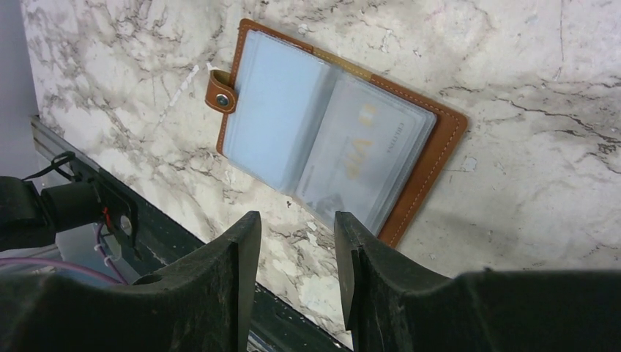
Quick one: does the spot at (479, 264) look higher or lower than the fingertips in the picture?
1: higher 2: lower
2
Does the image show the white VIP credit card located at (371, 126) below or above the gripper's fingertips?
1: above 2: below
1
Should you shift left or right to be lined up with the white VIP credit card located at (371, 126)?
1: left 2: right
2
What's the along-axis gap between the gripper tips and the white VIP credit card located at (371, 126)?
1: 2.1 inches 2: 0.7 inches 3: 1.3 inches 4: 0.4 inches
1
